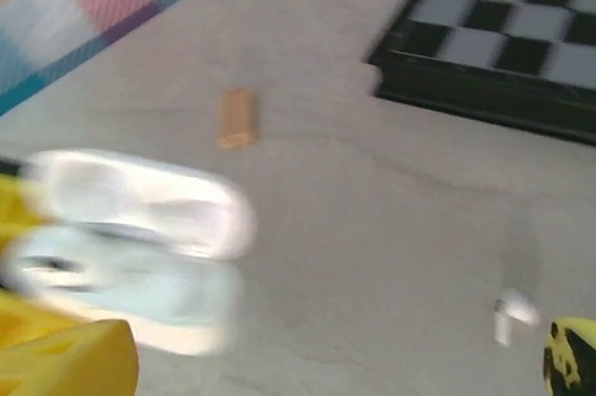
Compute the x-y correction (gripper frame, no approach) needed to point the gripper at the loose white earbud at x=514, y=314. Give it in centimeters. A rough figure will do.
11 centimeters to the right, 15 centimeters down
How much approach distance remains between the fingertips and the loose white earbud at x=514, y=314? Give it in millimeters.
160 millimeters
